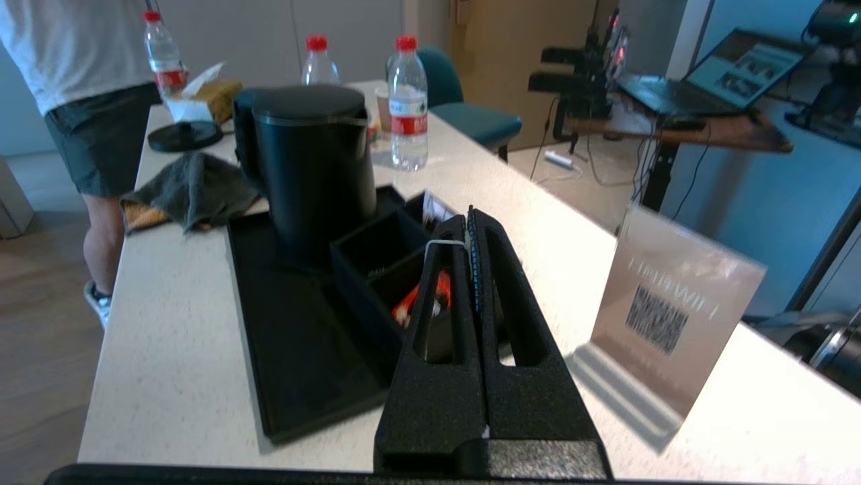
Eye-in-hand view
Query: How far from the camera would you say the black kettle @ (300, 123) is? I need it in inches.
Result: It's 17.0 in away.
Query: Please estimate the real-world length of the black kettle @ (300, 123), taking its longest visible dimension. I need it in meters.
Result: About 0.210 m.
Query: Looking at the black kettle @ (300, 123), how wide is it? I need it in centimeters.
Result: I'd put it at 14.5 cm.
